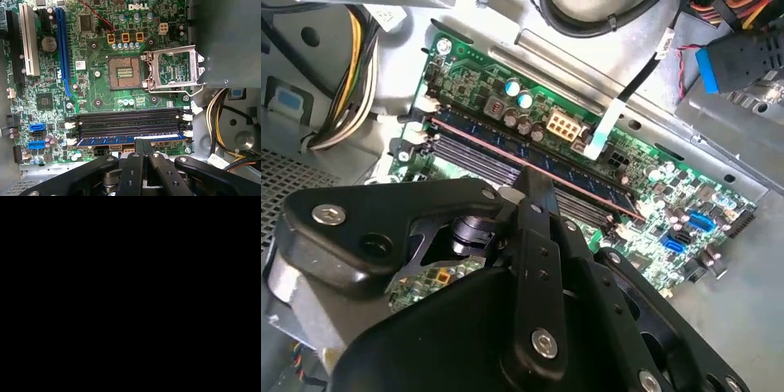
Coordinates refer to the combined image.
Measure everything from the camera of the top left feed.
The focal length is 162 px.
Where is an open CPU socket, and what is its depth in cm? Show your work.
Location: (125, 73)
Edge pixels: (123, 57), (125, 88)
Apparent span = sqrt((125 - 123)^2 + (88 - 57)^2) = 31 px
True span: about 4.1 cm
Distance = focal length * true span / apparent span = 162 * 4.1 / 31 = 21.4 cm
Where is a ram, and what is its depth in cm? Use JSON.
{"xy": [130, 141], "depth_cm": 19.5}
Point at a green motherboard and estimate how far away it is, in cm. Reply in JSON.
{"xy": [94, 98], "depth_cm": 21.5}
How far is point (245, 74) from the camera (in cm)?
12.3
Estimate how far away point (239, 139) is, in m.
0.232
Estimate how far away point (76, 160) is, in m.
0.222
